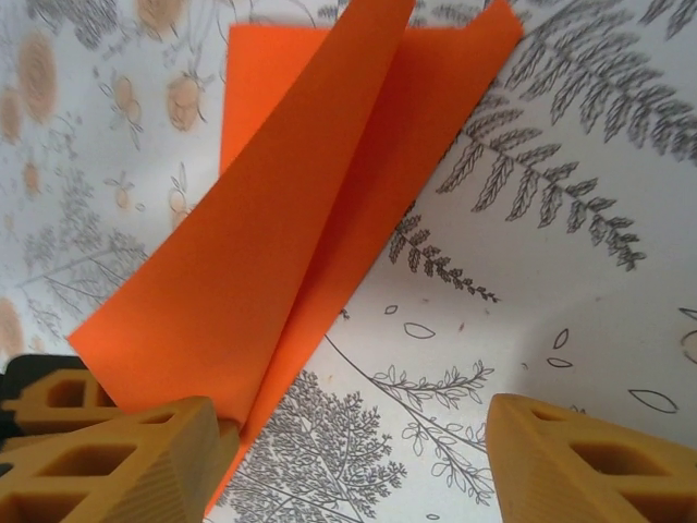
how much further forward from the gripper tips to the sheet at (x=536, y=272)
1.4 cm
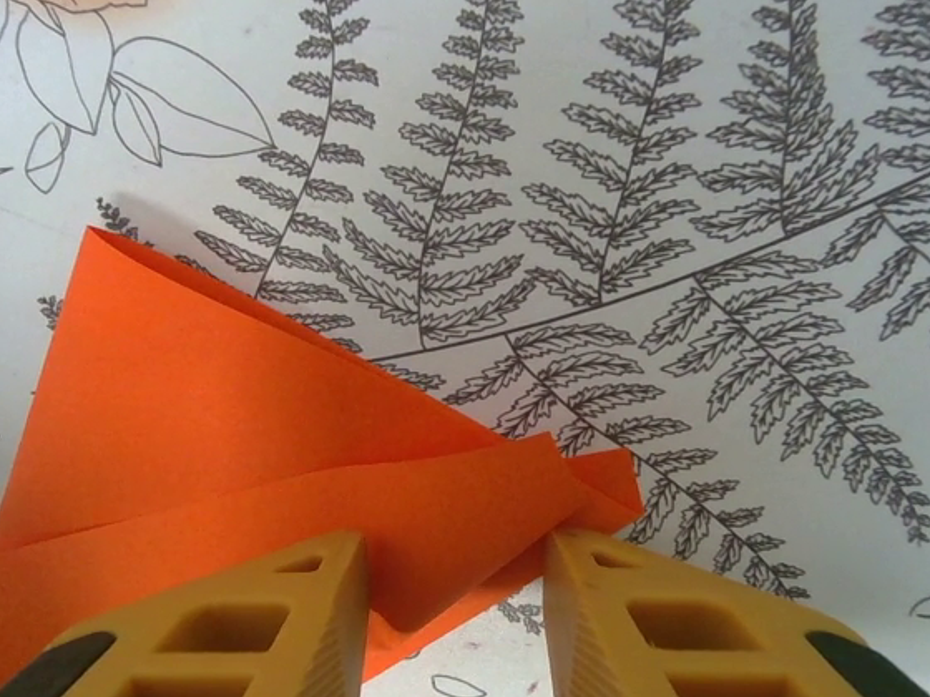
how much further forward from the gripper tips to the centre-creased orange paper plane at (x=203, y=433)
0.9 cm
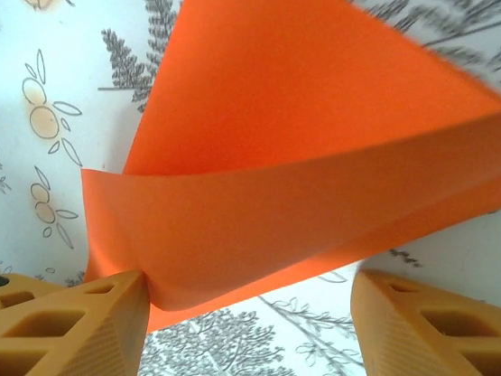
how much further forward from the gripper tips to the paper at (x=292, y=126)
0.7 cm
